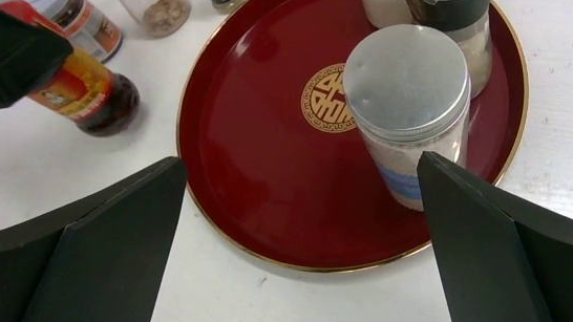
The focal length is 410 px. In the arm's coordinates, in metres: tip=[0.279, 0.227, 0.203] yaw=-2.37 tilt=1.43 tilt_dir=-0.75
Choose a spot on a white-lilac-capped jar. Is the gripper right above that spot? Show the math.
White-lilac-capped jar: at (407, 85)
Going straight down, the gripper lands at: (383, 256)
Offset right in the image ≈ 0.040 m
Offset up in the image ≈ 0.045 m
Image right, in the arm's axes = (cos(yaw), sin(yaw)) = (cos(-2.37), sin(-2.37)) = (-0.717, -0.697)
Image up, in the arm's axes = (-sin(yaw), cos(yaw)) = (0.697, -0.717)
Move = offset right × image right + offset up × image up = 0.040 × (-0.717, -0.697) + 0.045 × (0.697, -0.717) = (0.003, -0.060) m
Target = tip + move = (0.279, 0.227) + (0.003, -0.060) = (0.282, 0.167) m
Distance to move = √(0.003² + (-0.060)²) = 0.060 m
Lined up (within 0.02 m)? 0.060 ≥ 0.02, so no
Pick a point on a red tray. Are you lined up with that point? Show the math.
Red tray: at (285, 180)
Going straight down, the gripper lands at: (383, 256)
Offset right in the image ≈ -0.078 m
Offset up in the image ≈ 0.070 m
Image right, in the arm's axes = (cos(yaw), sin(yaw)) = (cos(-2.37), sin(-2.37)) = (-0.717, -0.697)
Image up, in the arm's axes = (-sin(yaw), cos(yaw)) = (0.697, -0.717)
Move = offset right × image right + offset up × image up = -0.078 × (-0.717, -0.697) + 0.070 × (0.697, -0.717) = (0.105, 0.004) m
Target = tip + move = (0.279, 0.227) + (0.105, 0.004) = (0.384, 0.231) m
Distance to move = √(0.105² + 0.004²) = 0.105 m
Lined up (within 0.02 m)? 0.105 ≥ 0.02, so no
